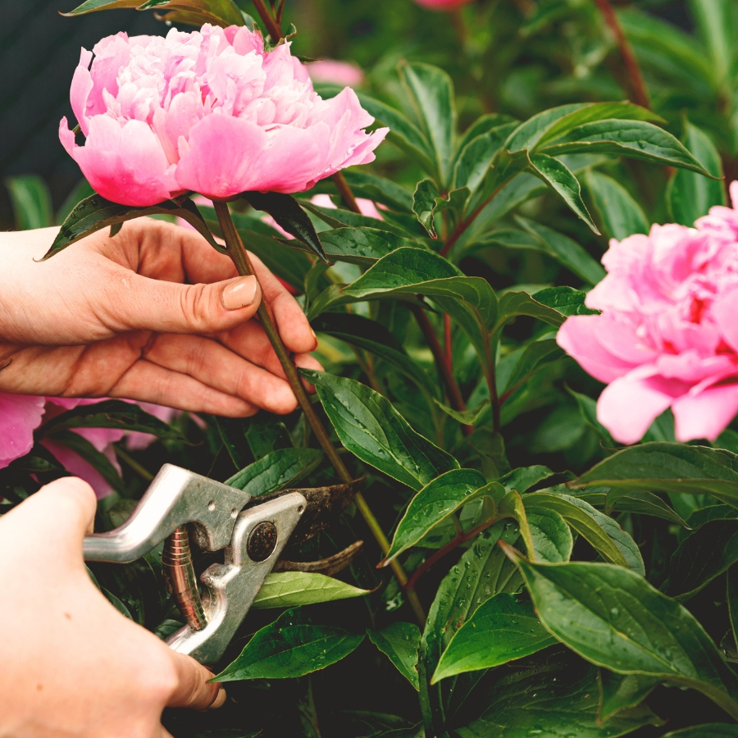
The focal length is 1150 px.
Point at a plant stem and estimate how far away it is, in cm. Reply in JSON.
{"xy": [304, 399], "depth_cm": 49.8}
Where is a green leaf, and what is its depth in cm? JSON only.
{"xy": [628, 626], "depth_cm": 39.1}
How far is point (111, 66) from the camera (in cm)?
43.4
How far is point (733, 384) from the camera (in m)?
0.35
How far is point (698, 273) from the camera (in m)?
0.36
